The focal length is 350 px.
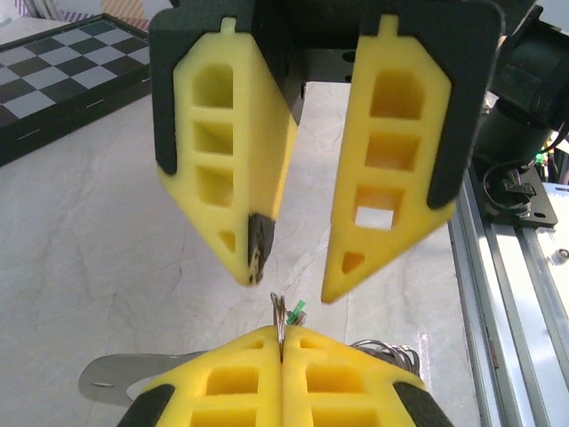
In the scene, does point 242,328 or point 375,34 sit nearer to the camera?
point 375,34

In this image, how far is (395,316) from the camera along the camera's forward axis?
0.277 meters

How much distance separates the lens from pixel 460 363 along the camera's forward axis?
253 millimetres

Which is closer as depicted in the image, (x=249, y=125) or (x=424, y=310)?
(x=249, y=125)

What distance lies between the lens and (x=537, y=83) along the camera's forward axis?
295 mm

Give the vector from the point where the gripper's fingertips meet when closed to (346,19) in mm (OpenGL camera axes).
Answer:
(18, 91, -6)

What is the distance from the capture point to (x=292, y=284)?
293 mm

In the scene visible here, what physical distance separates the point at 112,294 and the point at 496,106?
1.328 ft

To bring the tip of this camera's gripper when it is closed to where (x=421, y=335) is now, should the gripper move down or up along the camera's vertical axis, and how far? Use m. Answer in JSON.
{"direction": "down", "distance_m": 0.058}

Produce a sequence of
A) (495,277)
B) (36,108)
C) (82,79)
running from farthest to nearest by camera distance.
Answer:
(82,79)
(36,108)
(495,277)

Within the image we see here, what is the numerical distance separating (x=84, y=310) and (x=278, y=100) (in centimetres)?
25.3

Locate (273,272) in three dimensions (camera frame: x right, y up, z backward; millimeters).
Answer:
(-5, -49, -299)

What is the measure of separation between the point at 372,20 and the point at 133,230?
11.92 inches

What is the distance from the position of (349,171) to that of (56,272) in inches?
11.94

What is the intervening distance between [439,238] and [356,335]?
0.429 feet

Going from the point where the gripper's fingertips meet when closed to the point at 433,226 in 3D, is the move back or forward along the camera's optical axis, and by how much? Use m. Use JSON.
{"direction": "back", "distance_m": 0.017}

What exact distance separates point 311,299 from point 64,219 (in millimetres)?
244

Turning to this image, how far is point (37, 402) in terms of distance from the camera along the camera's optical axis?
0.754ft

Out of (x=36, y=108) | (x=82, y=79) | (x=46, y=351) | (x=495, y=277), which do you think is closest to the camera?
(x=46, y=351)

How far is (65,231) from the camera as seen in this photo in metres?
0.320

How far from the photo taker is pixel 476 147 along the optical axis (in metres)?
0.383

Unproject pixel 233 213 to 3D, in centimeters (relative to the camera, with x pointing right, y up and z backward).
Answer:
(-1.1, 0.0, -8.7)

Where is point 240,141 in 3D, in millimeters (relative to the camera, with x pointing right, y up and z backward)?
(-9, 17, -82)

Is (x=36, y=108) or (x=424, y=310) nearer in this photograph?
(x=424, y=310)

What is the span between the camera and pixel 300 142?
413 mm

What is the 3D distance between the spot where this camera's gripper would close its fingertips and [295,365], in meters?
0.023

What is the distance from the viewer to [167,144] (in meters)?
0.087
